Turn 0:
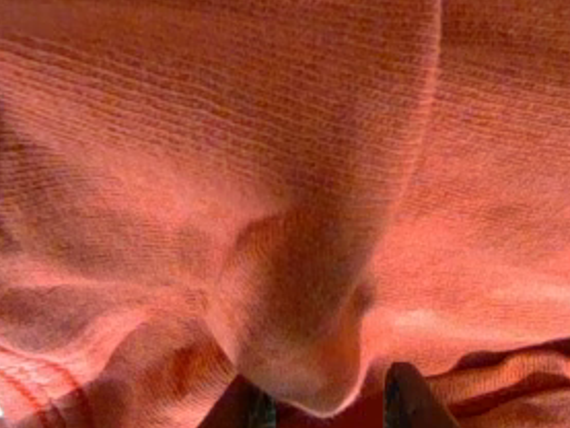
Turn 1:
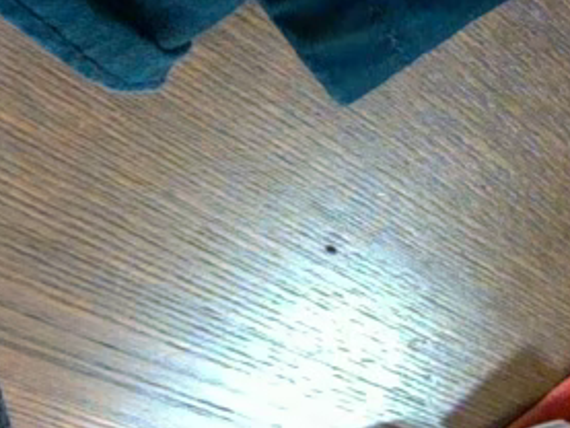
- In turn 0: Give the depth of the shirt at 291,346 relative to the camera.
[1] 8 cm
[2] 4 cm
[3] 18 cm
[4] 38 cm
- 1
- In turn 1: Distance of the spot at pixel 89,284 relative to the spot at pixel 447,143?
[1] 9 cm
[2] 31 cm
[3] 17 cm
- 1
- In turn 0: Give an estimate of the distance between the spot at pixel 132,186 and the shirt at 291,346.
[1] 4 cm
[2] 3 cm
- 2
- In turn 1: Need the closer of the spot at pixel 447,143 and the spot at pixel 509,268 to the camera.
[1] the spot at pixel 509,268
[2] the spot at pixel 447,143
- 2
